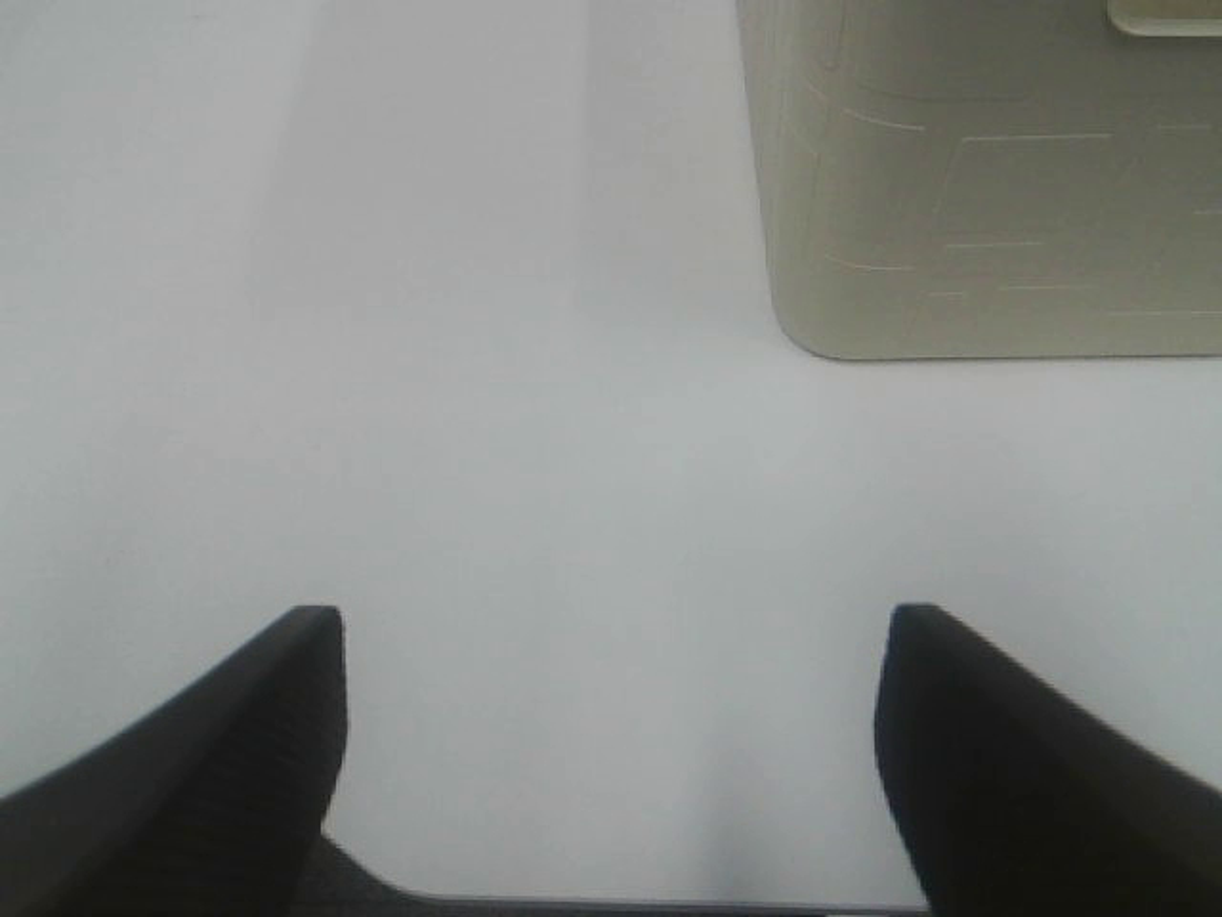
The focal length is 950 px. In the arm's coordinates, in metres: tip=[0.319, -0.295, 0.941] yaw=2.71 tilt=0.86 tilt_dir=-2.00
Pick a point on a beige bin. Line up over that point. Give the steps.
Beige bin: at (993, 191)
Going straight down, the gripper lands at: (595, 842)
Error right in the picture ≈ 0.129 m
Error up in the picture ≈ 0.190 m
Picture right, in the arm's axes = (cos(yaw), sin(yaw)) = (cos(2.71), sin(2.71)) = (-0.908, 0.418)
Picture up, in the arm's axes = (-sin(yaw), cos(yaw)) = (-0.418, -0.908)
Move = error right × picture right + error up × picture up = 0.129 × (-0.908, 0.418) + 0.190 × (-0.418, -0.908) = (-0.197, -0.119) m
Target = tip + move = (0.319, -0.295) + (-0.197, -0.119) = (0.122, -0.414) m
Length of the move = √((-0.197)² + (-0.119)²) = 0.230 m
Lined up before the move (within 0.02 m)? 0.230 ≥ 0.02, so no
